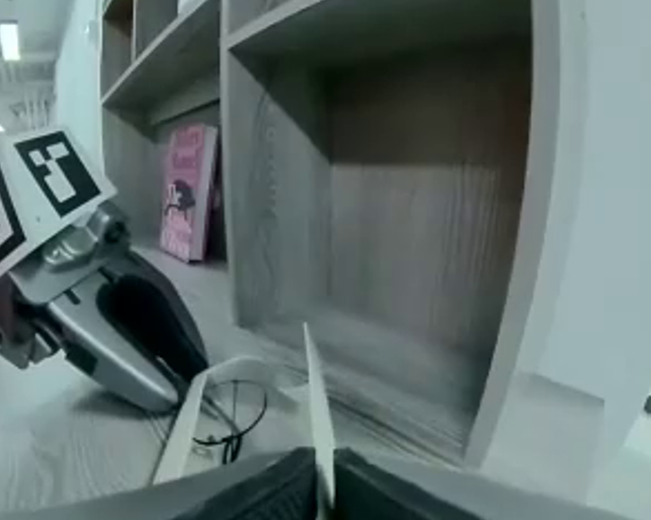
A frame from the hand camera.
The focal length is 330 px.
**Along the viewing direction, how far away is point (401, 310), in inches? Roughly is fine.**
14 inches

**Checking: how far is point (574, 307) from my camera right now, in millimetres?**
230 millimetres

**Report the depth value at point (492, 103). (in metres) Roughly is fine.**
0.25 metres

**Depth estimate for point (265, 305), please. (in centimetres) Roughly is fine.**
36 centimetres

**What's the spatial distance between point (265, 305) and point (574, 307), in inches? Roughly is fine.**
12 inches

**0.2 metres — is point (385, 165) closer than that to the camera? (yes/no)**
No

